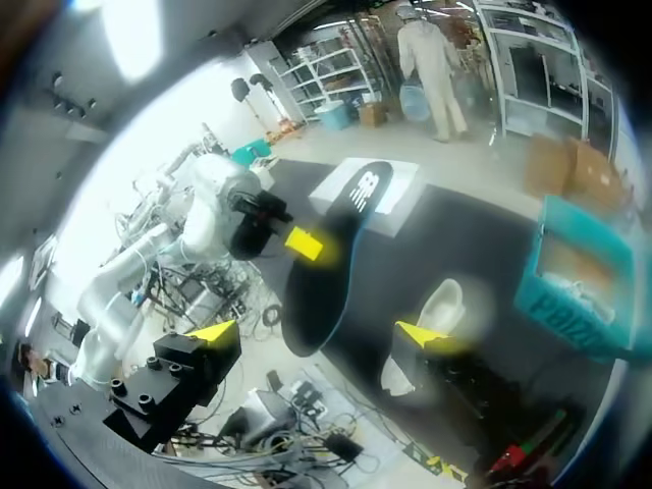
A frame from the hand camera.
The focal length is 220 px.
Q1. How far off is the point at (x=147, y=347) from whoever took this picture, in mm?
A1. Approximately 2357 mm.

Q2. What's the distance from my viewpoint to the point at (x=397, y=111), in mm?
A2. The depth is 2848 mm.

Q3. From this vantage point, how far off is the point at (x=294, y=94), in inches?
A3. About 165.3 in.

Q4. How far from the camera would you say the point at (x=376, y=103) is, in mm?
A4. Depth: 2739 mm.

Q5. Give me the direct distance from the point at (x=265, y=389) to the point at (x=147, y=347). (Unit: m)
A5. ~2.694 m

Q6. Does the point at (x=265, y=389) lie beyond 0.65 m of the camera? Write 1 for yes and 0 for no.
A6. 1

